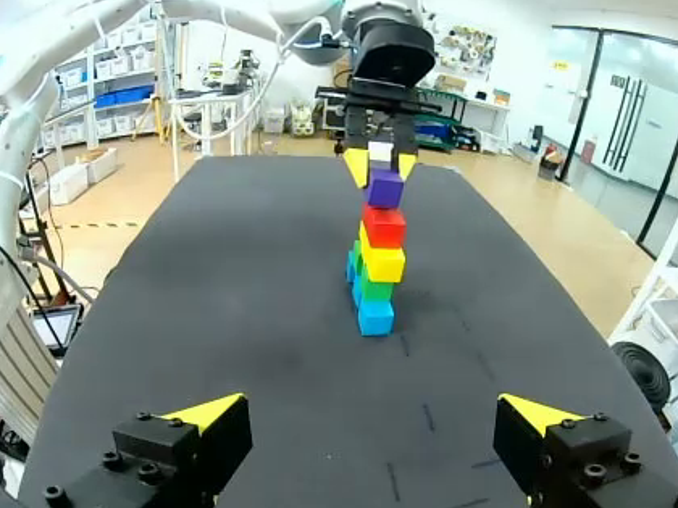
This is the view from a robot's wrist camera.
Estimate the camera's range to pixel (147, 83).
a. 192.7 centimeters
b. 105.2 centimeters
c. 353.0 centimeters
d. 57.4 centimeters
c.

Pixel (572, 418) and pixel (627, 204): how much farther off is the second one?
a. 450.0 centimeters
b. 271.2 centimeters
b.

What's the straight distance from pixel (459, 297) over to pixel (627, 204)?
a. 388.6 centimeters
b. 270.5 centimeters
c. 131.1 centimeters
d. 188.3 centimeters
a.

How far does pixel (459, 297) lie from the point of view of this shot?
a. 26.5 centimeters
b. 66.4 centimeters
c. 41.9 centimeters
c.

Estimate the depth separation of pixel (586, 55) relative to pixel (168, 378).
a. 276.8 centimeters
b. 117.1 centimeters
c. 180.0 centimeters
a.

